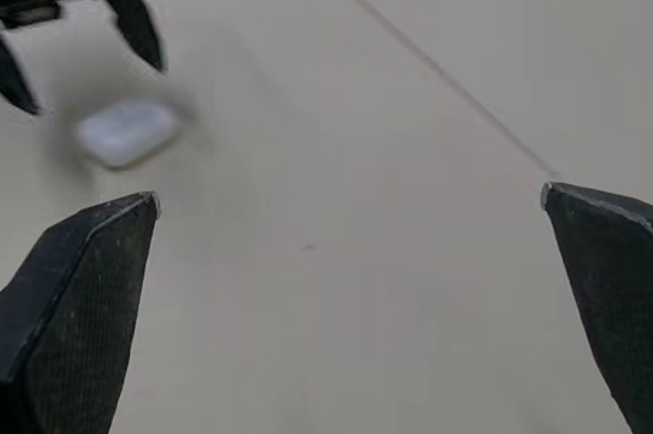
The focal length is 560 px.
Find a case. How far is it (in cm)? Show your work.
Pixel: (127, 132)
Endpoints: (83, 153), (175, 111)
Size in the image = sqrt((175 - 83)^2 + (153 - 111)^2) = 101 px
True size ≈ 6.6 cm
Distance from the camera = focal length * true size / size in the image = 560 * 6.6 / 101 = 36.6 cm
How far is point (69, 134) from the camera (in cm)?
36.9
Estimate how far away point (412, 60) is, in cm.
42.8
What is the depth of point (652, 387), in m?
0.07
